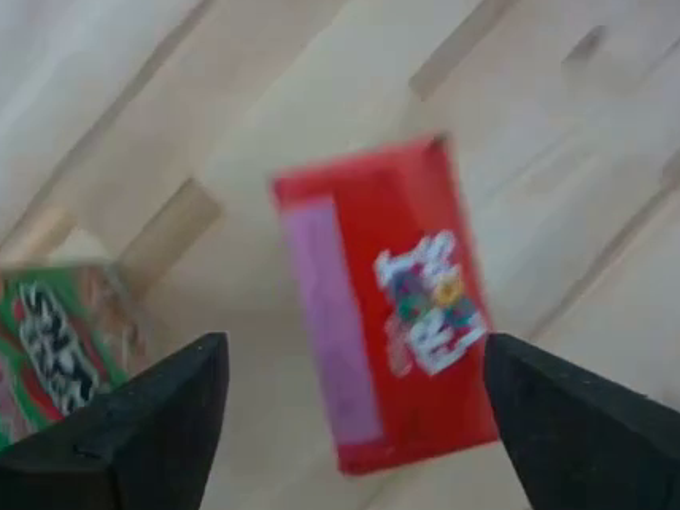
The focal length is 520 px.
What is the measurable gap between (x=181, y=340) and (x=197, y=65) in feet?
0.423

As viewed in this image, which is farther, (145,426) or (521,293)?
(521,293)

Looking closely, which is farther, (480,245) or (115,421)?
(480,245)

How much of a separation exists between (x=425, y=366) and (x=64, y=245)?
19.5 cm

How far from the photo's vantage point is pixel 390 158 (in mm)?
118

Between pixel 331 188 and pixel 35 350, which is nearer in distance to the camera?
pixel 331 188

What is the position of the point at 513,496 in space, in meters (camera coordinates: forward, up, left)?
(0.246, -0.115, -0.082)

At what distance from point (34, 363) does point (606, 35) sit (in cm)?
26.4

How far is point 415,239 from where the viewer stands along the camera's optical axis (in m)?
0.118

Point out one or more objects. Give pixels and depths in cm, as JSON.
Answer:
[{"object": "red box", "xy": [394, 299], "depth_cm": 11.8}]

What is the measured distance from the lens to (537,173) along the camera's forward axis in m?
0.239

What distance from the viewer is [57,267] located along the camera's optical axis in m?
0.191

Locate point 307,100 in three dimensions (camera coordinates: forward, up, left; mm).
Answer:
(237, 71, 15)

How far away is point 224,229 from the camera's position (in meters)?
0.239

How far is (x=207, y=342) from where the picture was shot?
0.324ft

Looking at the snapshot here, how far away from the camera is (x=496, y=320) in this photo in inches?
9.52

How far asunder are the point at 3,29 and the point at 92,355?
166 millimetres

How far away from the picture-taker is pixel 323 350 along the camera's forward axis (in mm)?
119
